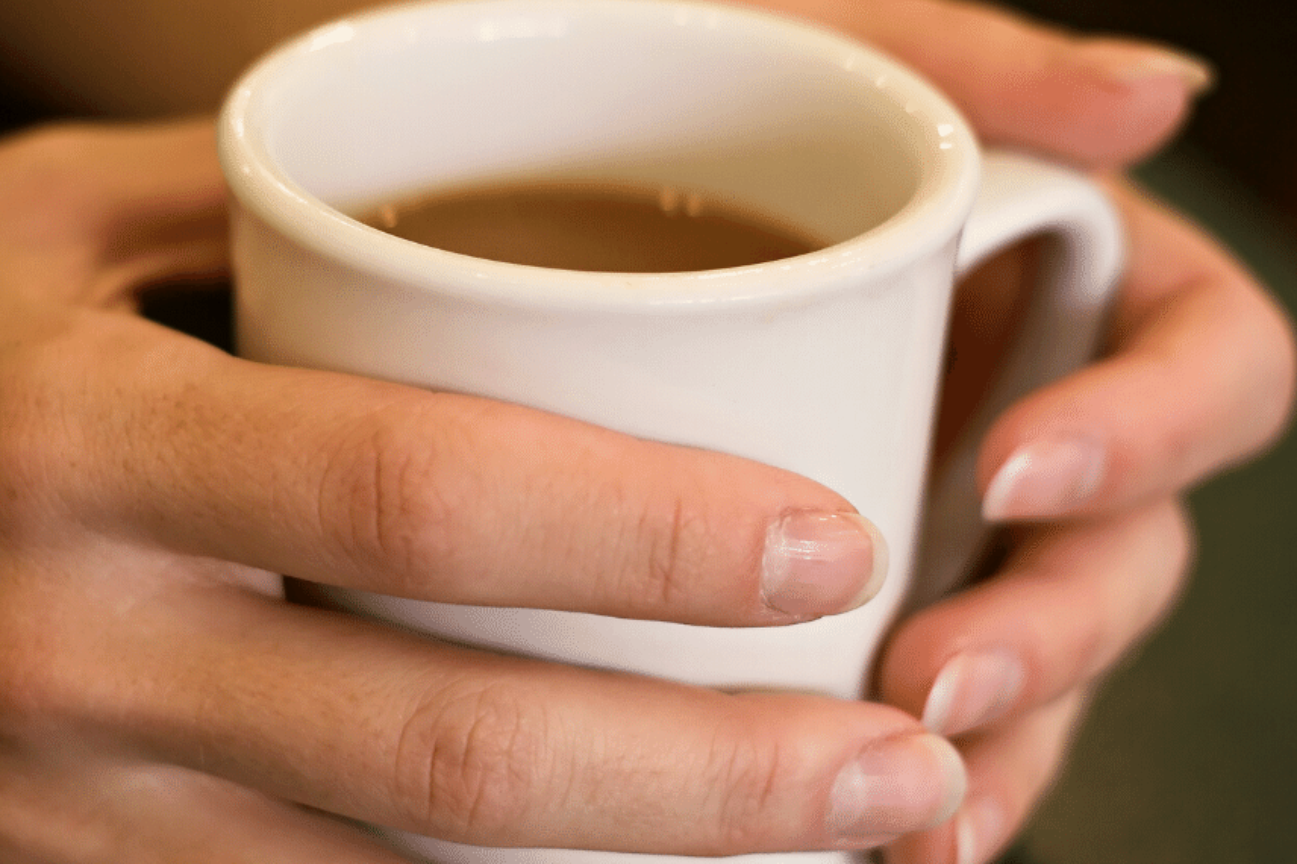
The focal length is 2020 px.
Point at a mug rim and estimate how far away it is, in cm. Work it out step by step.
Location: (605, 287)
Opposite edges: (217, 150), (976, 184)
Size in the image = √((976 − 217)² + (184 − 150)²) = 760 px
Physical size ≈ 7.4 cm
Depth = focal length × physical size ÷ size in the image = 2020 × 7.4 ÷ 760 = 19.7 cm
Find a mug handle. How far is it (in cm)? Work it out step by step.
Location: (1038, 337)
Opposite edges: (935, 599), (1070, 169)
Size in the image = √((1070 − 935)² + (599 − 169)²) = 451 px
Physical size ≈ 5.6 cm
Depth = focal length × physical size ÷ size in the image = 2020 × 5.6 ÷ 451 = 25.1 cm
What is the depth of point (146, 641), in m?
0.208
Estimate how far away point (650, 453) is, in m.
0.191
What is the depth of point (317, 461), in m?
0.194
